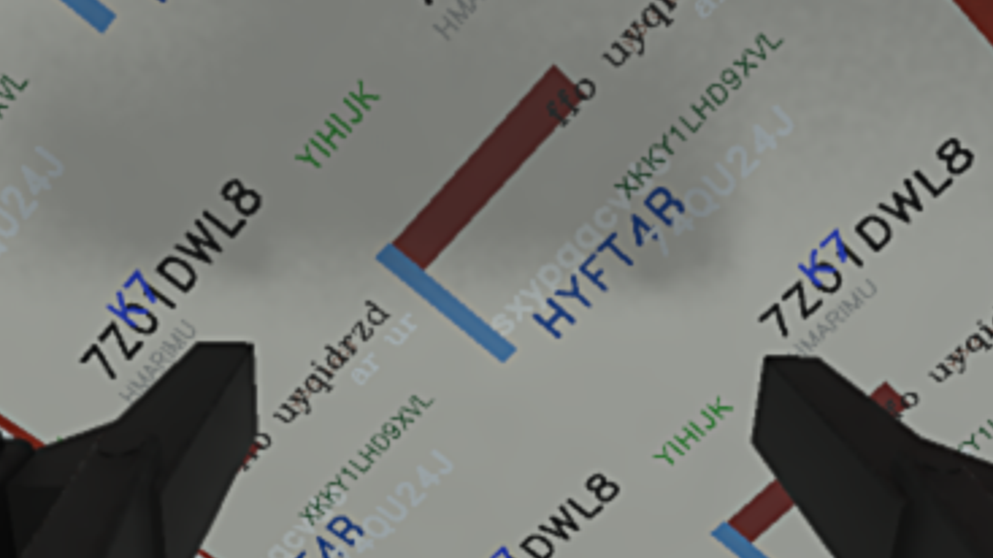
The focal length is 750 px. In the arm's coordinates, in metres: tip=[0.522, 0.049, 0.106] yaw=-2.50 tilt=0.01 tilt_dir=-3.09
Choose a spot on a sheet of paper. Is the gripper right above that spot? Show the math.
Sheet of paper: pixel (426, 139)
Where the gripper would land: (490, 281)
Offset right in the picture ≈ -0.015 m
Offset up in the picture ≈ 0.032 m
Picture right, in the arm's axes = (cos(yaw), sin(yaw)) = (cos(-2.50), sin(-2.50)) = (-0.801, -0.598)
Picture up, in the arm's axes = (-sin(yaw), cos(yaw)) = (0.598, -0.801)
Move = offset right * picture right + offset up * picture up = -0.015 * (-0.801, -0.598) + 0.032 * (0.598, -0.801) = (0.031, -0.017) m
New position = tip + move = (0.522, 0.049) + (0.031, -0.017) = (0.553, 0.032) m
Distance to move = sqrt(0.031^2 + (-0.017)^2) = 0.035 m
Lined up (within 0.02 m)? 0.035 >= 0.02, so no
